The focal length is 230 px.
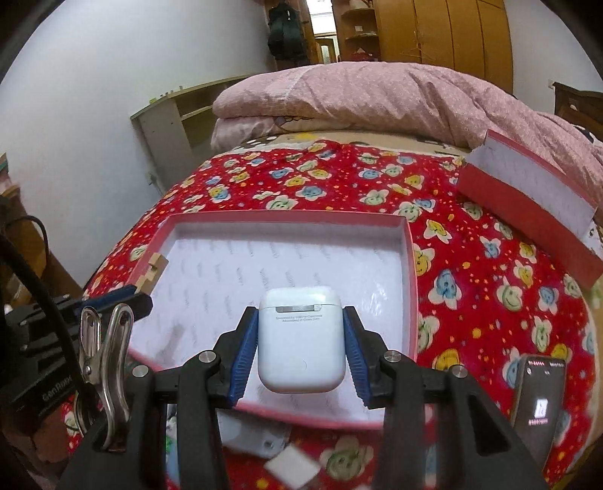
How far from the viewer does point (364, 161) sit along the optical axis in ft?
1.261

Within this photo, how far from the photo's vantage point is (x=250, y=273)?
22.6 centimetres

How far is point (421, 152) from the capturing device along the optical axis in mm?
402

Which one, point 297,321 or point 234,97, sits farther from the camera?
point 234,97

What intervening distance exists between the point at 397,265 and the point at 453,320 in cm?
7.4

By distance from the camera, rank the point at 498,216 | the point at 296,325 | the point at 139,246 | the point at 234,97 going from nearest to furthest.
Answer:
the point at 296,325 < the point at 498,216 < the point at 139,246 < the point at 234,97

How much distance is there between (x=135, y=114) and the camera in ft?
3.122

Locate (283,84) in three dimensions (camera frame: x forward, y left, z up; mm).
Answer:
(593, 59, 534)

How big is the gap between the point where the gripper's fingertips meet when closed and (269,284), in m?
0.091

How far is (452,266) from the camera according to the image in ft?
0.621

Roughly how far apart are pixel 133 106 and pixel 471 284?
5.667 ft

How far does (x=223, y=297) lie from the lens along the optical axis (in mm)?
214

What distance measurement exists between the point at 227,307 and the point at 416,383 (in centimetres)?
18.1

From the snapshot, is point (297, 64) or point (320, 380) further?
point (297, 64)

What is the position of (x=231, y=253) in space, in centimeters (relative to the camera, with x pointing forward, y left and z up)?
(24.9, 7.8, 0.0)

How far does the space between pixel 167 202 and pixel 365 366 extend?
0.465 meters

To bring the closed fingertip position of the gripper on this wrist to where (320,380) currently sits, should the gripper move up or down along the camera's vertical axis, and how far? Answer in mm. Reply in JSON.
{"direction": "down", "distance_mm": 21}

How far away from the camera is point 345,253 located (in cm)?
22.3

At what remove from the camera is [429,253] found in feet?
0.674

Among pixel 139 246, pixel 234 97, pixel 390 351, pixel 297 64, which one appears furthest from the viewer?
pixel 297 64

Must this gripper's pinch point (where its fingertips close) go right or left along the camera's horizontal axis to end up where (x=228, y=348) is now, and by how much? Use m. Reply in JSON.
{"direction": "left", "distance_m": 0.030}

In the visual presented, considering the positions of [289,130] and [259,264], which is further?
[289,130]

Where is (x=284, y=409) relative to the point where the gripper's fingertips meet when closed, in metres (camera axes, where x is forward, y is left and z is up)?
(0.016, 0.014, -0.080)

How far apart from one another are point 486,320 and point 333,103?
615mm

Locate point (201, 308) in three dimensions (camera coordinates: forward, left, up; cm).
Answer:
(20.9, 9.9, -5.5)

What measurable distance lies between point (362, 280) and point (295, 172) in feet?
0.813

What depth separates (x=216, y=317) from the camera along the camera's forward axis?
0.201m
